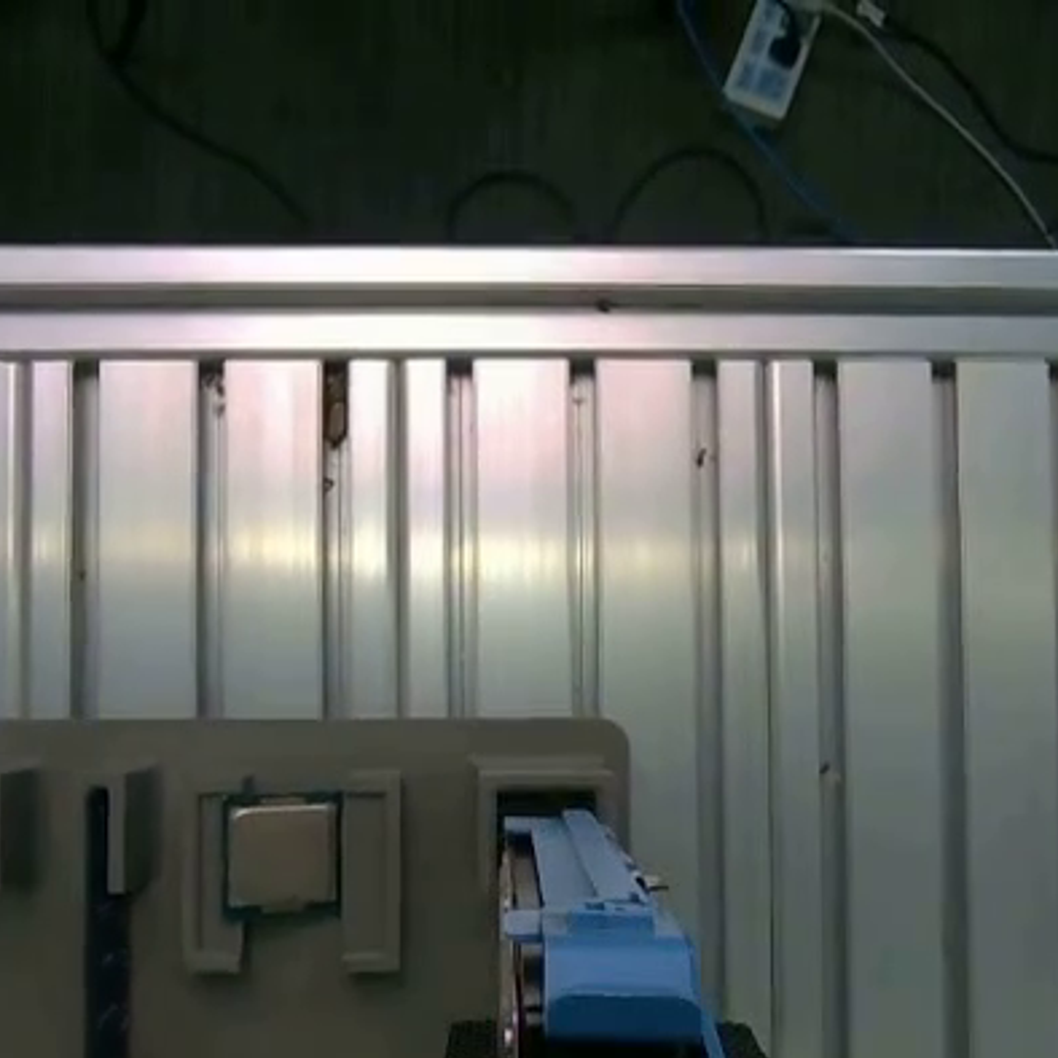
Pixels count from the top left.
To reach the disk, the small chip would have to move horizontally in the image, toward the right.
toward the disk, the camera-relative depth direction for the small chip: closer
